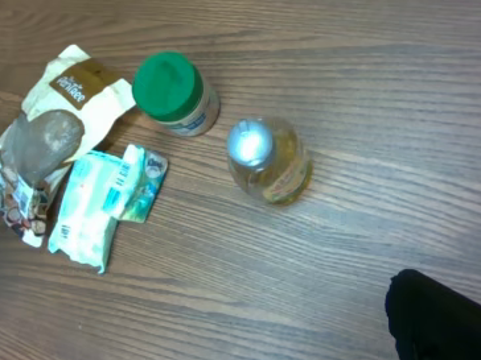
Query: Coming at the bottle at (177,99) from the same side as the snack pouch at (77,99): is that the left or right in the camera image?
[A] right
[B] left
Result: [B] left
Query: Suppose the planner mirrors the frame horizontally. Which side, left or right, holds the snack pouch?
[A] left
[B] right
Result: [B] right
